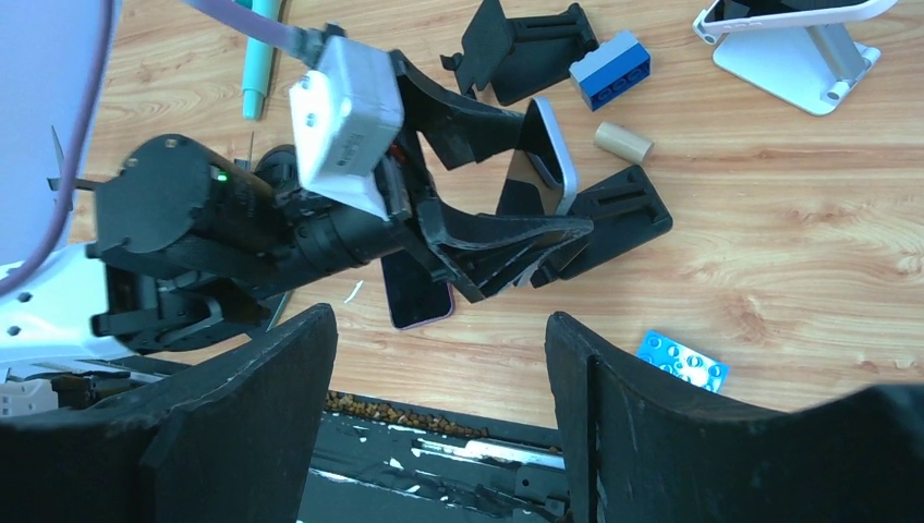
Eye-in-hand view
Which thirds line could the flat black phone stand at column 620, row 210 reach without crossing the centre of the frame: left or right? right
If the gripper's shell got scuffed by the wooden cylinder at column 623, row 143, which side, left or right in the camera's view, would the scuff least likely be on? left
